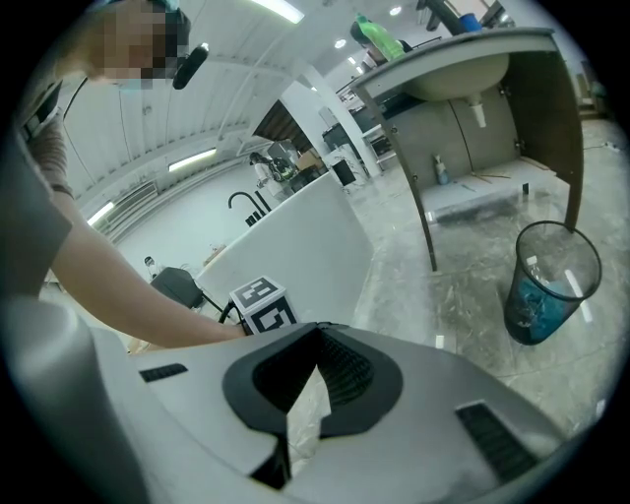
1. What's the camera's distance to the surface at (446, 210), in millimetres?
approximately 754 mm
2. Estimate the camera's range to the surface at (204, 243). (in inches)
approximately 128.3 in
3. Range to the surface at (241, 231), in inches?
approximately 156.6 in
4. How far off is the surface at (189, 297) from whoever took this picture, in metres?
approximately 1.123 m
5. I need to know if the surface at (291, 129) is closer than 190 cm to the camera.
no
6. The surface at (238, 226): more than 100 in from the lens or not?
yes
